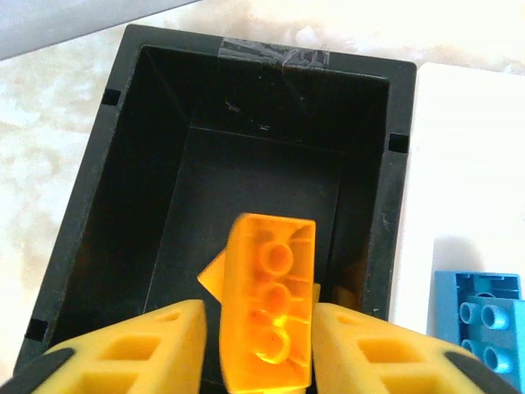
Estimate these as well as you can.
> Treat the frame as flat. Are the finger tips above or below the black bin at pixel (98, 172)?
below
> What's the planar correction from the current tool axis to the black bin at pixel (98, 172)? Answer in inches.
2.4 to the left; 1.1 up
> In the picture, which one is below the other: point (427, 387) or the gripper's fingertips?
point (427, 387)
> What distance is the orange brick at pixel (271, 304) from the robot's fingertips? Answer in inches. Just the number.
1.1
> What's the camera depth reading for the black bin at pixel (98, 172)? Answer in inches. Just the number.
4.8
